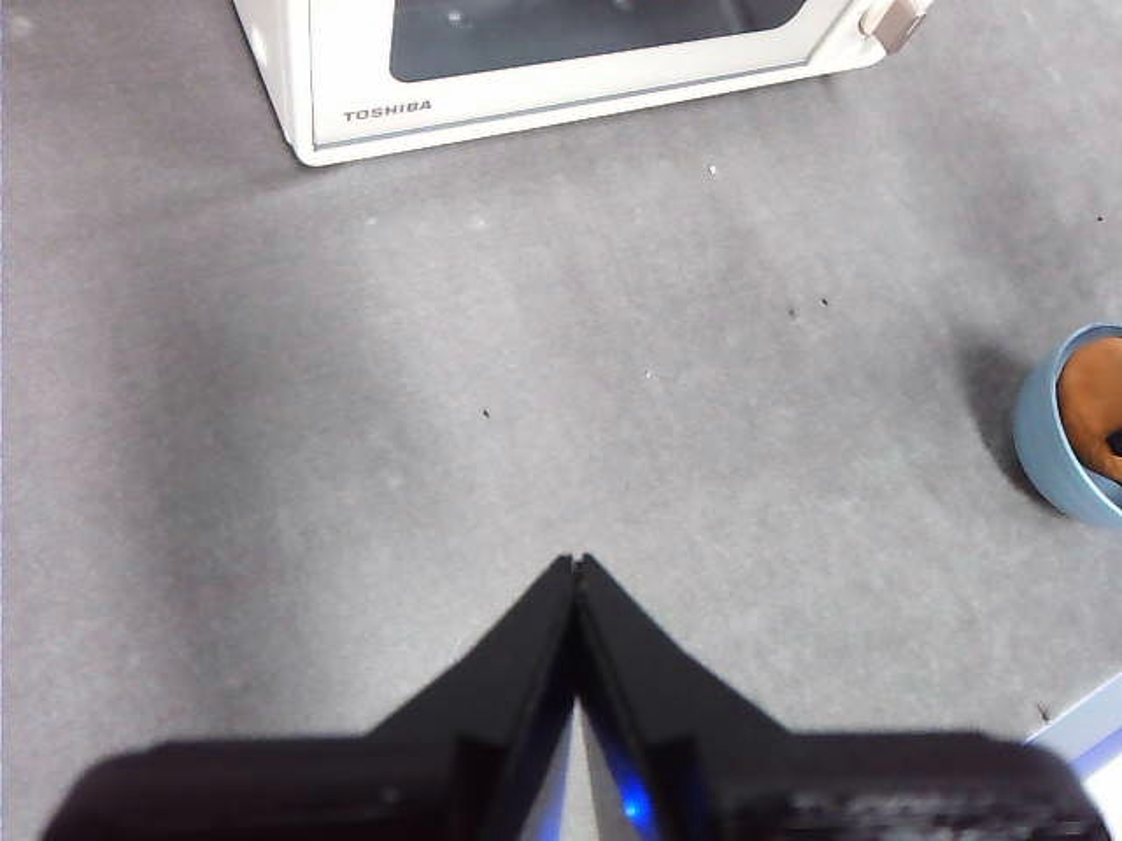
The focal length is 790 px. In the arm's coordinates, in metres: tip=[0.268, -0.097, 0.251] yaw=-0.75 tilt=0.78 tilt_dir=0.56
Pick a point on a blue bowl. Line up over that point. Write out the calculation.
Blue bowl: at (1084, 494)
Spot straight below the gripper: (438, 701)
Offset right in the picture ≈ 0.326 m
Offset up in the picture ≈ 0.102 m
Picture right, in the arm's axes = (cos(yaw), sin(yaw)) = (cos(-0.75), sin(-0.75)) = (0.732, -0.682)
Picture up, in the arm's axes = (-sin(yaw), cos(yaw)) = (0.682, 0.732)
Move = offset right × picture right + offset up × picture up = 0.326 × (0.732, -0.682) + 0.102 × (0.682, 0.732) = (0.308, -0.148) m
New position = tip + move = (0.268, -0.097) + (0.308, -0.148) = (0.576, -0.245) m
Distance to move = √(0.308² + (-0.148)²) = 0.342 m
Lined up already (within 0.02 m)? 0.342 ≥ 0.02, so no
